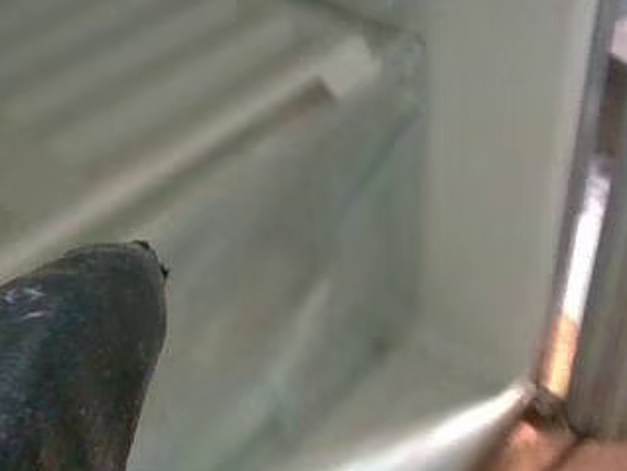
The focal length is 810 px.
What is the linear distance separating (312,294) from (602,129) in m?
0.175

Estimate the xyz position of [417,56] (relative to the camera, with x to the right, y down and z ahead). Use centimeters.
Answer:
(4.9, -8.4, 37.6)

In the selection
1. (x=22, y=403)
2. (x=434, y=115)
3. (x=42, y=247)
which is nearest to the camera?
(x=22, y=403)

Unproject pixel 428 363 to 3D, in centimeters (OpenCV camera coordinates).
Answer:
(7.3, 8.1, 50.4)

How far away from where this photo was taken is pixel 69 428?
7.4 centimetres

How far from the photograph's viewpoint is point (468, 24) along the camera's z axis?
0.353 metres

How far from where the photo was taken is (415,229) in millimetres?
462

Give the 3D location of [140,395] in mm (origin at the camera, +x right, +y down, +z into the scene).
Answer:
(-21, 19, 98)

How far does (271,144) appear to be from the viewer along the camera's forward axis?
1.085 feet

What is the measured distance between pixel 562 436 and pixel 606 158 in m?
0.230

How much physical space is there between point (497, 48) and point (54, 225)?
7.99 inches

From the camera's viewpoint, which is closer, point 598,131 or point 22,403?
point 22,403

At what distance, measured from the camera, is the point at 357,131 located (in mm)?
381

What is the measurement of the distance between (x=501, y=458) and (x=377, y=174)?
0.716 ft

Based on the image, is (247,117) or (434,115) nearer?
(247,117)

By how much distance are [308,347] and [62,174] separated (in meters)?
0.227

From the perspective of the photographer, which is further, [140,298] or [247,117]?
[247,117]

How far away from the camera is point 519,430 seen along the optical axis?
0.520m

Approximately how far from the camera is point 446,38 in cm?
36.5

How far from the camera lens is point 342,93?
0.349 meters

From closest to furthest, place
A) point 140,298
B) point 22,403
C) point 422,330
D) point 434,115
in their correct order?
point 22,403, point 140,298, point 434,115, point 422,330

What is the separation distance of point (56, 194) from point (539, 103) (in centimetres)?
21.0

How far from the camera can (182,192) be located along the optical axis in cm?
30.4
